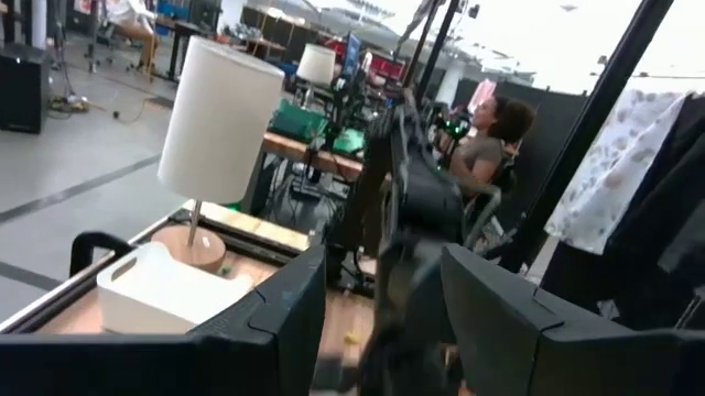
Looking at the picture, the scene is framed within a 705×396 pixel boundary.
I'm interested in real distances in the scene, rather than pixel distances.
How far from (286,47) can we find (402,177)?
16.817 ft

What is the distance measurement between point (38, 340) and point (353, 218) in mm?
684

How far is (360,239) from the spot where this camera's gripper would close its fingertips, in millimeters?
640

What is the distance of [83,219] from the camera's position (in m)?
2.12

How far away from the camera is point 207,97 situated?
54.7 centimetres

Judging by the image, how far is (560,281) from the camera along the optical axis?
8.768 feet

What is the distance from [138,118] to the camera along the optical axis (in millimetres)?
3976

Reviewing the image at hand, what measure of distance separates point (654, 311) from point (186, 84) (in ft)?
8.22

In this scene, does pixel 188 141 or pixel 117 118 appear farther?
pixel 117 118

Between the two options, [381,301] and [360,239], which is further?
[360,239]

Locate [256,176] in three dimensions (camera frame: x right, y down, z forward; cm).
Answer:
(-56.0, -13.9, 202.5)

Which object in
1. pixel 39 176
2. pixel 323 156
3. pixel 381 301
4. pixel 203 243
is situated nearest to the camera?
pixel 381 301

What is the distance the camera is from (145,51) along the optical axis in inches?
210.20

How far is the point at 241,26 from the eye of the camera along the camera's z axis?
16.127 feet

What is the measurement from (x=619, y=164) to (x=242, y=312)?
2.85 meters

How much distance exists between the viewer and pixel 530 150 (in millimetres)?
3806

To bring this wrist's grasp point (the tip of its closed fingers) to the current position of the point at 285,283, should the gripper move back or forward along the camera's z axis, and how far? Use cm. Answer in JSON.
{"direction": "back", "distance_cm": 3.3}

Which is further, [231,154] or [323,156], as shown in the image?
[323,156]

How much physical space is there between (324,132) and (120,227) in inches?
54.55

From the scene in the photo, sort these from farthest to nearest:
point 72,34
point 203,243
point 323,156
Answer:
point 72,34 → point 323,156 → point 203,243

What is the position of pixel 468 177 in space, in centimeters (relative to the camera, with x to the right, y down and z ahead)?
(65.9, -13.5, 206.6)

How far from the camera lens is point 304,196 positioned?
2840 millimetres

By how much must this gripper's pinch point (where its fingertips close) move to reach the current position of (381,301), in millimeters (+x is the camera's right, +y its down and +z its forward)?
(16, 78, 231)

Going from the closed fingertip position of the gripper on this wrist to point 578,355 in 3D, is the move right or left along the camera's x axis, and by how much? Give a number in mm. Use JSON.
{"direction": "right", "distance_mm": 22}

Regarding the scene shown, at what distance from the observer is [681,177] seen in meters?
1.88

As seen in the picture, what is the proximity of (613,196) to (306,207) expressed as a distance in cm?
213.2

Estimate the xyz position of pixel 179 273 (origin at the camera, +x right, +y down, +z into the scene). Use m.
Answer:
(-0.304, 0.125, 0.614)
